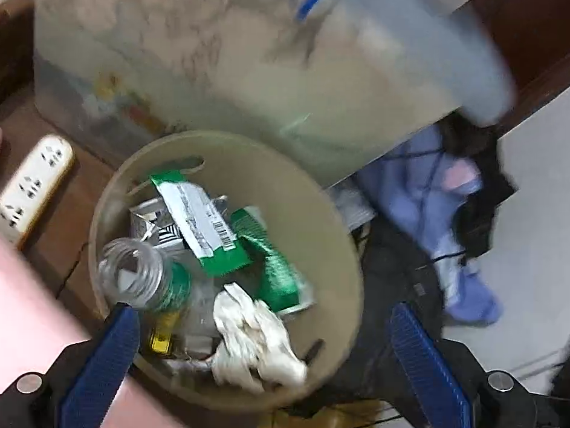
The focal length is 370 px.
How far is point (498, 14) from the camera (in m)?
0.79
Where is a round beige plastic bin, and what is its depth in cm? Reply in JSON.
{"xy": [339, 254], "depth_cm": 32.6}
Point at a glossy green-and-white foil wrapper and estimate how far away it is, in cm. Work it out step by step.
Pixel: (206, 224)
Edges: (165, 172), (232, 271)
Span in pixels = sqrt((232 - 165)^2 + (271 - 172)^2) = 120 px
Real span: about 9.2 cm
Depth = focal length * real span / span in pixels = 370 * 9.2 / 120 = 28.4 cm
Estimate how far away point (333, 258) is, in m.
0.33
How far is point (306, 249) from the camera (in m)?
0.35
